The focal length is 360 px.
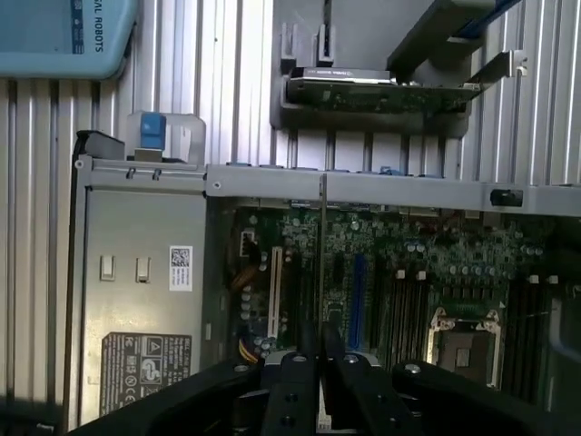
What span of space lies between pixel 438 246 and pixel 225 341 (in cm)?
22.7

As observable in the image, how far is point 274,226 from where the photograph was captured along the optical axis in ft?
1.152

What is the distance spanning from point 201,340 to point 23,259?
266mm

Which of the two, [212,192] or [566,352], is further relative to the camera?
[566,352]

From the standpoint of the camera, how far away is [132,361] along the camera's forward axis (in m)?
0.201

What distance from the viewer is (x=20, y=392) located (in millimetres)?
362

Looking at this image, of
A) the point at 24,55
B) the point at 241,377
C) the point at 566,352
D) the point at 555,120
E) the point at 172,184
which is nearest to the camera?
the point at 241,377

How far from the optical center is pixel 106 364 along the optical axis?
200 mm

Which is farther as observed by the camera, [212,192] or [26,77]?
[26,77]

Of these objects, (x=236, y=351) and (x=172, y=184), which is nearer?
(x=172, y=184)

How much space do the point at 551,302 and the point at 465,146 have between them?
18.5cm

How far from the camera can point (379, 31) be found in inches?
14.17

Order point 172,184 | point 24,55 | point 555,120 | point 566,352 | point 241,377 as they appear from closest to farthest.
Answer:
point 241,377
point 172,184
point 24,55
point 566,352
point 555,120

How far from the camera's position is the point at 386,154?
375 millimetres

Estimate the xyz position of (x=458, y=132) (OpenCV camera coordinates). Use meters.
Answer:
(0.178, -0.095, 0.374)

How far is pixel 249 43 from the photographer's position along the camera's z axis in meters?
0.361

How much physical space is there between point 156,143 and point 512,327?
379mm

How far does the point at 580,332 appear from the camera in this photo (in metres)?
0.340

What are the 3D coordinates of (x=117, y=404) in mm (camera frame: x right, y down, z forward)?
(-99, 104, 202)

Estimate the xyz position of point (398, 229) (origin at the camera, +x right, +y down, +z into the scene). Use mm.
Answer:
(109, 7, 357)

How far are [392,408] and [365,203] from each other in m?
0.135

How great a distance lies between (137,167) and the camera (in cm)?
19.8

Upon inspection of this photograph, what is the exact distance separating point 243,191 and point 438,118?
0.246 meters
